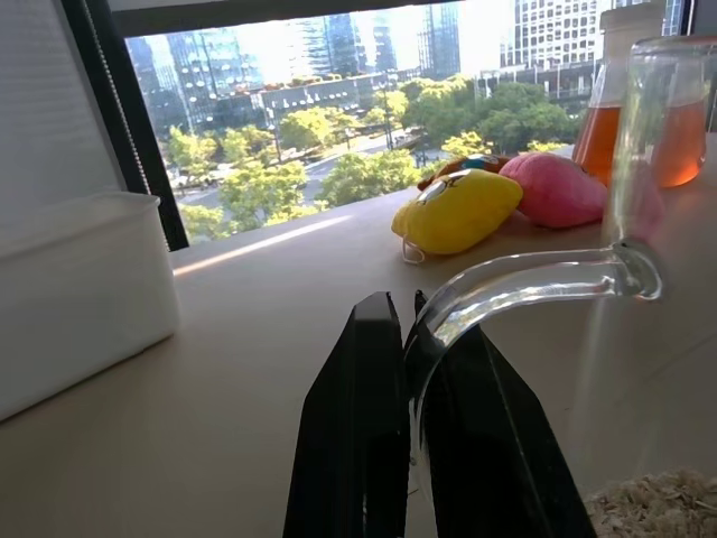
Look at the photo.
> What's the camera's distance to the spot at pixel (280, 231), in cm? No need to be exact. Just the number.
51
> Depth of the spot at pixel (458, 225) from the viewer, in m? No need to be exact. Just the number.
0.34
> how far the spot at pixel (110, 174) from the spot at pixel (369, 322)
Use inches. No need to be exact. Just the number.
24
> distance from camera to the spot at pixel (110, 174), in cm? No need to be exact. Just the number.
56
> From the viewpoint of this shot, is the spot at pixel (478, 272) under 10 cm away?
yes
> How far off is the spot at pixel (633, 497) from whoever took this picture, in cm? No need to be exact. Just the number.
14
